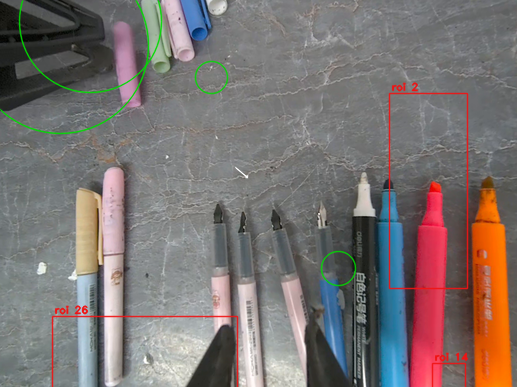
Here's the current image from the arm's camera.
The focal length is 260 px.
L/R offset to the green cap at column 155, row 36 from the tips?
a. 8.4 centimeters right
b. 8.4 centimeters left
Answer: b
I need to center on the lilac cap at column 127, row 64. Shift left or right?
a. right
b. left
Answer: b
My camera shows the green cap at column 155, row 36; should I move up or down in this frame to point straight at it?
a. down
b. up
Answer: b
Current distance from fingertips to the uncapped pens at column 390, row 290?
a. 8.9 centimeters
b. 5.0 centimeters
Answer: a
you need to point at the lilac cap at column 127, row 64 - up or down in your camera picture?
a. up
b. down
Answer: a
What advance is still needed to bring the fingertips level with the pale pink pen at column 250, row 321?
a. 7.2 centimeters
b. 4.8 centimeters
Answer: b
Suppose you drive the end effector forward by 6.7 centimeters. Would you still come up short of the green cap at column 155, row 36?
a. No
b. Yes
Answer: b
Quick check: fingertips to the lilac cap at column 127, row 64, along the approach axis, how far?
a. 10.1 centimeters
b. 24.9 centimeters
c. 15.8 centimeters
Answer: c
